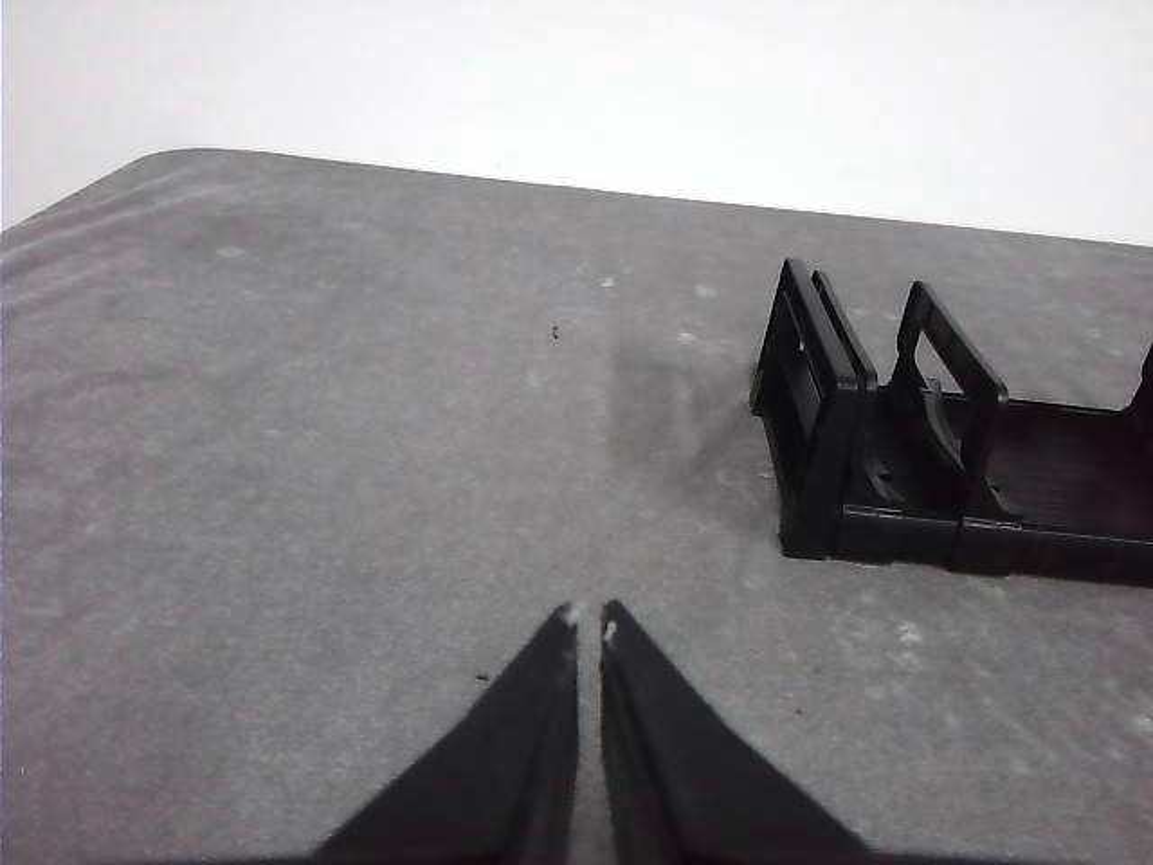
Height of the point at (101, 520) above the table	0.0 centimetres.
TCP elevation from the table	11.8 centimetres.
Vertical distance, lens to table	20.9 centimetres.
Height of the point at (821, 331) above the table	7.6 centimetres.
